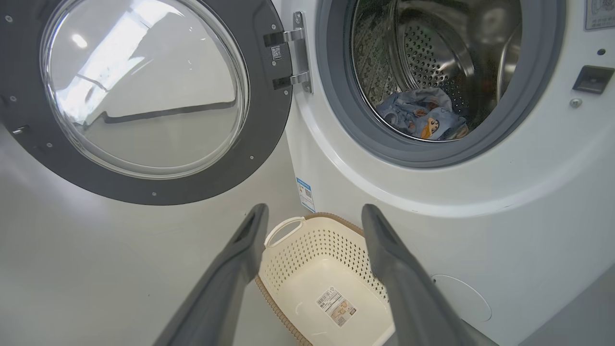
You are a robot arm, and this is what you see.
**Question:** From this vantage point, how far off is the spot at pixel (144, 222), in m? Roughly is fine.
**Answer:** 0.80m

**Question:** What is the true 3D distance from the spot at pixel (289, 269) to the spot at pixel (191, 254), in m? Roughly is fine.
**Answer:** 0.30m

**Question:** camera to the spot at pixel (289, 269) distance pls
Answer in m. Roughly is fine.
**Answer:** 0.55m

**Question:** What depth would a depth sensor at the camera report for the spot at pixel (160, 71), in m? Roughly is fine.
**Answer:** 0.33m

**Question:** Give me the range from the camera to the spot at pixel (139, 41). Answer in m. Roughly is fine.
**Answer:** 0.30m

**Question:** The spot at pixel (486, 196) is how far from the camera, in m? Roughly is fine.
**Answer:** 0.29m

**Question:** Estimate depth: the spot at pixel (295, 192). Answer in m. Roughly is fine.
**Answer:** 0.81m

